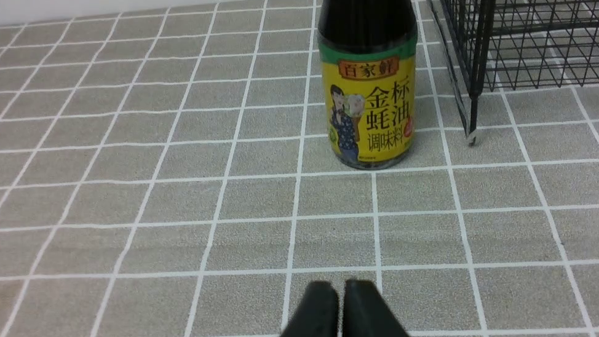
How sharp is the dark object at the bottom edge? Blurry, out of focus
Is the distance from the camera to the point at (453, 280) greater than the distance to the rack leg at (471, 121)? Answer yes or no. No.
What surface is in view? Light tiles with pale grout lines
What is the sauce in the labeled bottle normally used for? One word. Cooking
